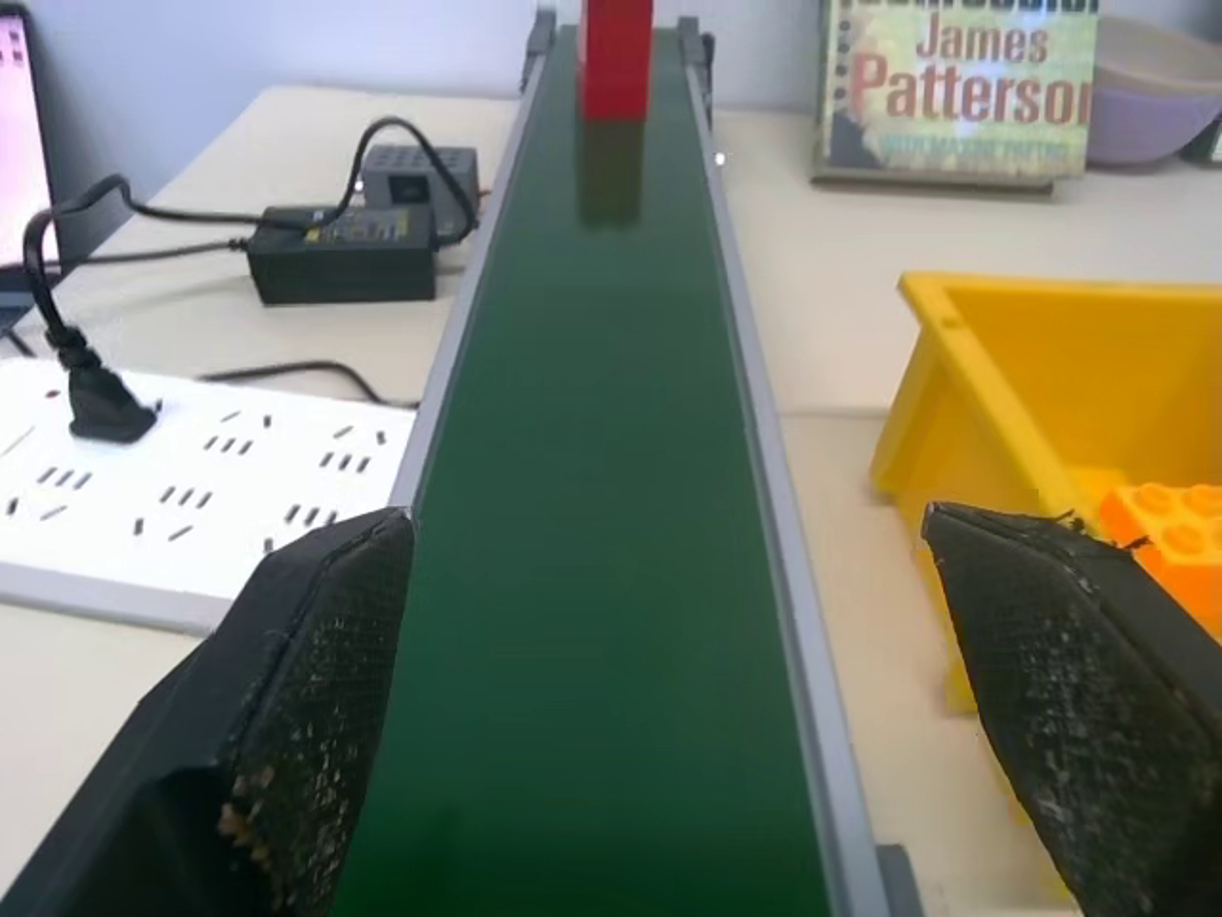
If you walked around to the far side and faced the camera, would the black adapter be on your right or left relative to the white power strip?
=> left
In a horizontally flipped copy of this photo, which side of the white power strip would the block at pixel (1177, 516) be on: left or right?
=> left
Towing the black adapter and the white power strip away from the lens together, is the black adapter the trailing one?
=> no
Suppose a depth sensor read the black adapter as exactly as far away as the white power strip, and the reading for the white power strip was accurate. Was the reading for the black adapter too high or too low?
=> too low
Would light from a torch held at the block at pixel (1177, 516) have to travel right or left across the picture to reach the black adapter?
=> left
